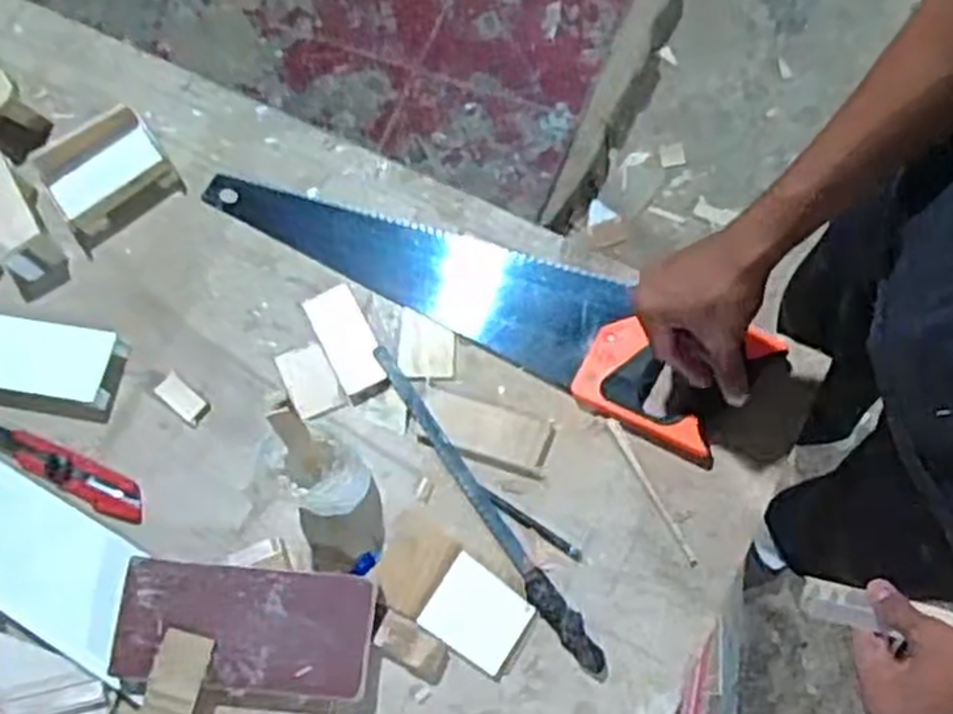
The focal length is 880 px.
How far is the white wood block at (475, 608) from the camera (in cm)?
69.2
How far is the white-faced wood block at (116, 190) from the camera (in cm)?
79.8
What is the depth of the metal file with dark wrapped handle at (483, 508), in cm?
71.3
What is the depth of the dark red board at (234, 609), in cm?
67.7
